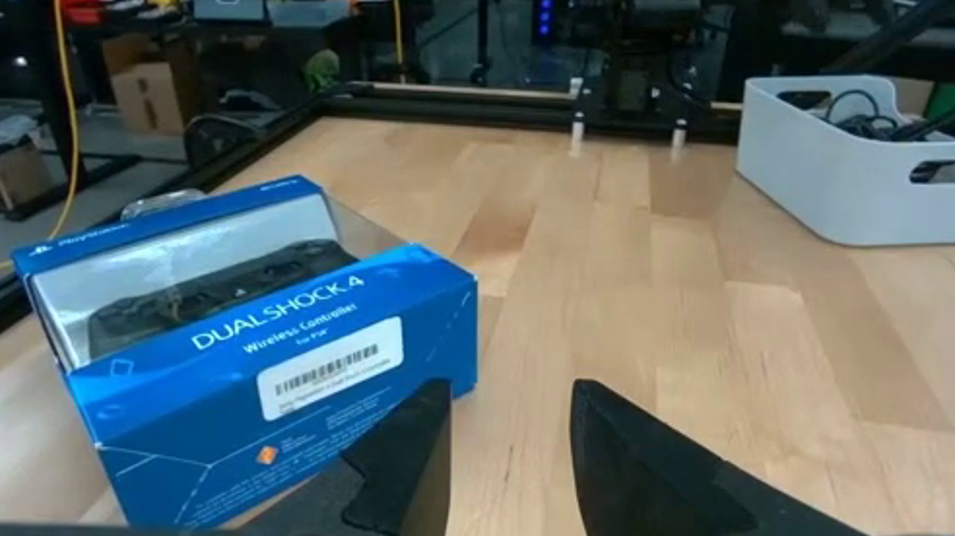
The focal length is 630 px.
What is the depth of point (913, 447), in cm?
29.5
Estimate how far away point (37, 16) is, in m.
2.537
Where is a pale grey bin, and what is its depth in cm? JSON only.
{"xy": [831, 173], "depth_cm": 44.7}
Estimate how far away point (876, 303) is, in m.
0.402
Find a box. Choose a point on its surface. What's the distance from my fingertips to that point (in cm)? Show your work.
Where the fingertips would meet: pixel (510, 413), depth ~ 11.0 cm
Box: pixel (249, 319), depth ~ 26.7 cm
Forward = object depth - fingertip depth = 26.7 - 11.0 = 15.7 cm
Right of the fingertips ~ -9.6 cm
Down from the fingertips ~ -1.2 cm
Straight-line distance = sqrt(forward**2 + right**2 + down**2) = sqrt(15.7**2 + (-9.6)**2 + (-1.2)**2) = 18.4 cm
